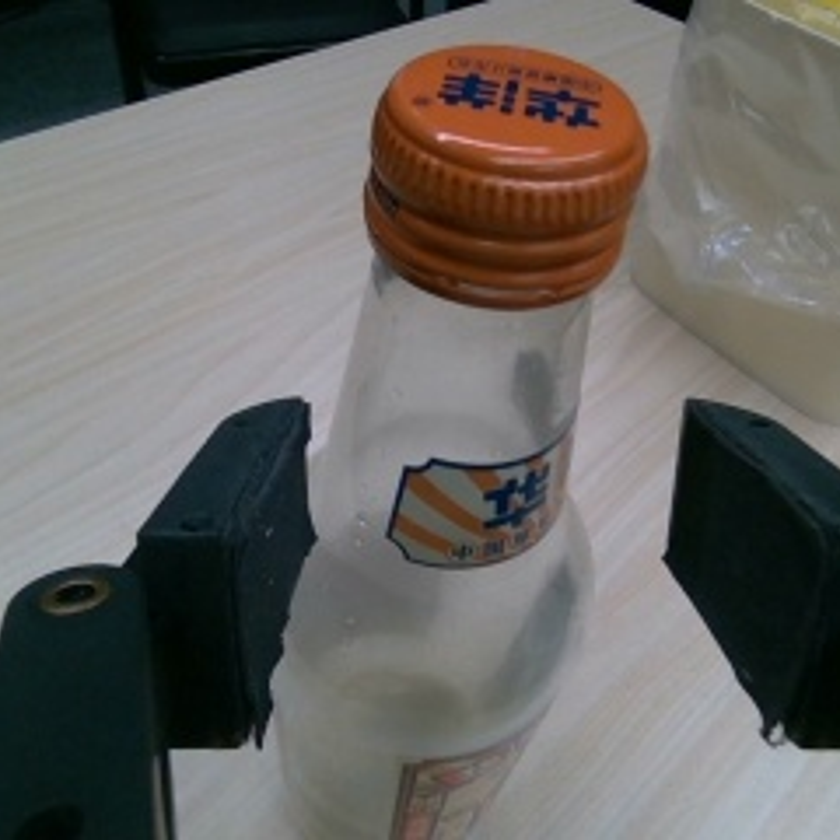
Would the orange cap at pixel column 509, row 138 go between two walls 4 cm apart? yes
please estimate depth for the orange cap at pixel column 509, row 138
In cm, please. About 7.1 cm from the camera.
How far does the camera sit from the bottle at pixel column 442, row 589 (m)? Around 0.105 m.
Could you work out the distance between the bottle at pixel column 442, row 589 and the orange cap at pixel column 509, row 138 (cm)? 6.0 cm
